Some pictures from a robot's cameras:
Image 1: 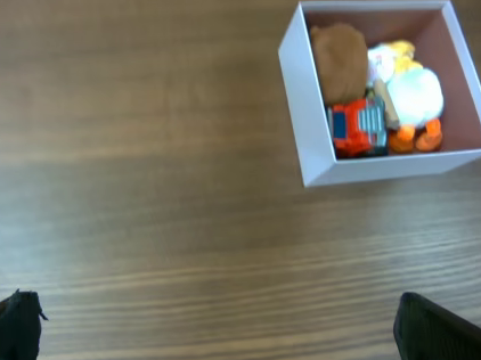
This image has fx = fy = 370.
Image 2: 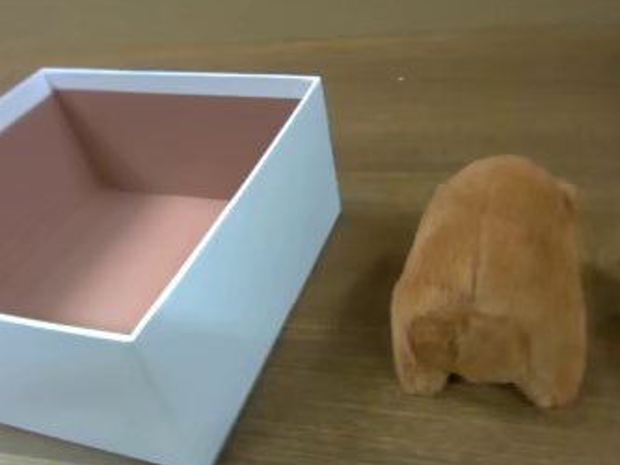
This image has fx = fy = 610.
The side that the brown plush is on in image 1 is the right.
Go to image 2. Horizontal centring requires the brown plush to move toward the left.
